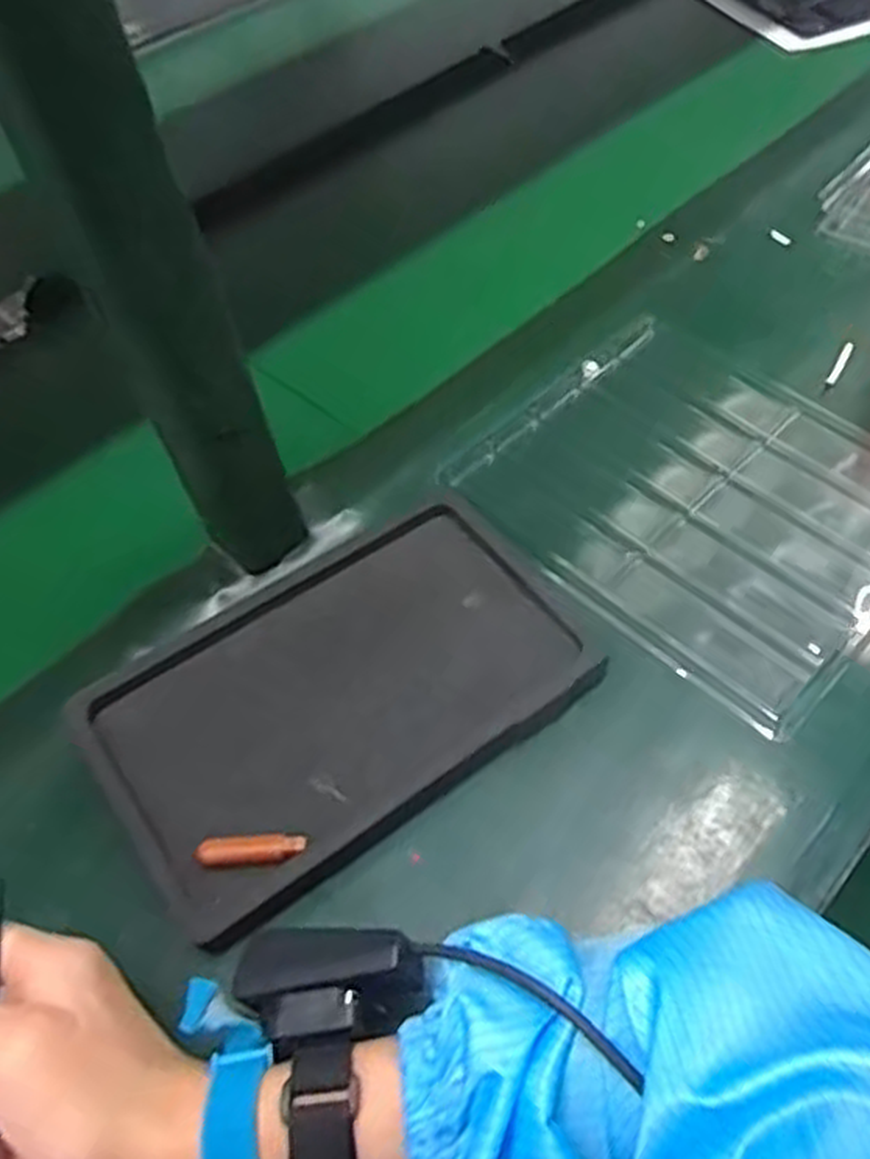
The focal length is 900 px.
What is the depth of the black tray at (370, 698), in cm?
48.5
